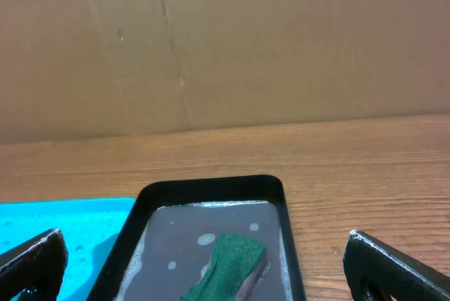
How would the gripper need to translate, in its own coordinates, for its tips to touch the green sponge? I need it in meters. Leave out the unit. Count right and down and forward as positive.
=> [0.022, 0.172, 0.124]
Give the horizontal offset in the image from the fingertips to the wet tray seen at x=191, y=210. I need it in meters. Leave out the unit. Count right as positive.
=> -0.018
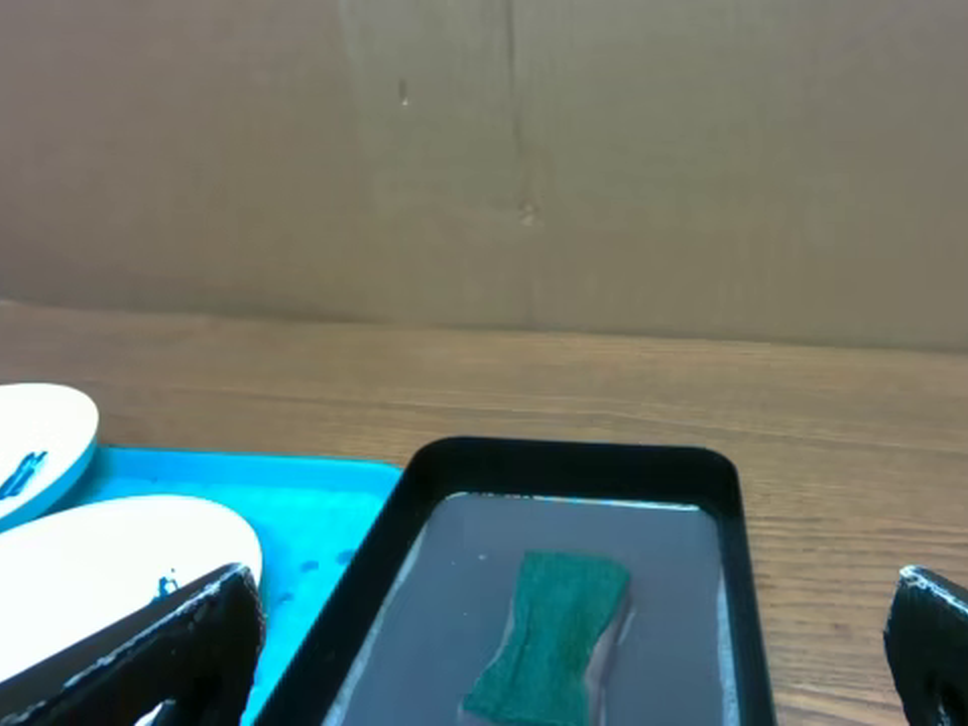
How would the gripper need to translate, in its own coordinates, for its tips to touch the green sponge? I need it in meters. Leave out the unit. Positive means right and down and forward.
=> [-0.013, 0.158, 0.113]
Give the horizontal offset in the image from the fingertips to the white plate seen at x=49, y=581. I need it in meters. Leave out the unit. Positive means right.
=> -0.277
